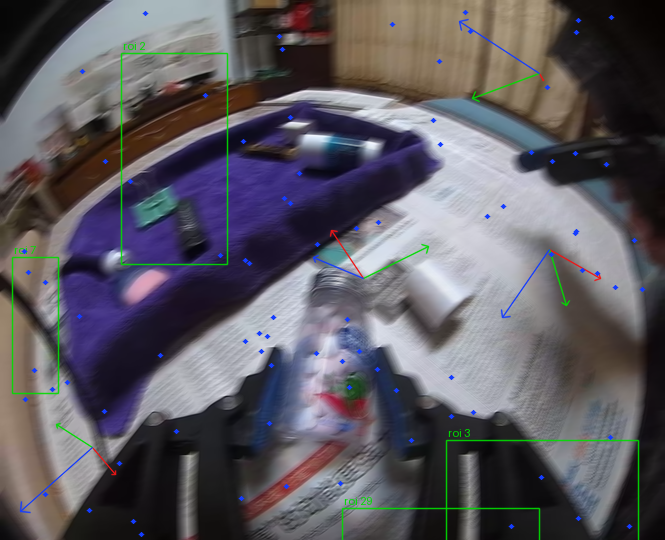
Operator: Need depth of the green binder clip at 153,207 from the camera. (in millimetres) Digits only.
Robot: 194
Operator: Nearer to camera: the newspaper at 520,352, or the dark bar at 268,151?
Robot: newspaper
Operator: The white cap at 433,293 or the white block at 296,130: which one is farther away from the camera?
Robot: white block
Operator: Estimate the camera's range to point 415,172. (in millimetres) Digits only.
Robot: 215
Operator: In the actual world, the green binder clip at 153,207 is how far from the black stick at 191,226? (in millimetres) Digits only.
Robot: 71
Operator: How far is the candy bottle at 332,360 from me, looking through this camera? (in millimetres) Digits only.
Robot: 92
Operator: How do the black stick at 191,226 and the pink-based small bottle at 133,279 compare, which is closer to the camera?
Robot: pink-based small bottle
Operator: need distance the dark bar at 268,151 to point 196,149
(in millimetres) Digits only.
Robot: 91
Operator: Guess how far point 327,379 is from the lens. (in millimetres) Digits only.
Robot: 88
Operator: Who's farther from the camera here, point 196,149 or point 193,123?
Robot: point 193,123
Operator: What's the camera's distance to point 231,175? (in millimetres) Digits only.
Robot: 237
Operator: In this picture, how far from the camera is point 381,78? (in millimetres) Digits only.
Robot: 1875
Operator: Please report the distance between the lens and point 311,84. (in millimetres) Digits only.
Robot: 2042
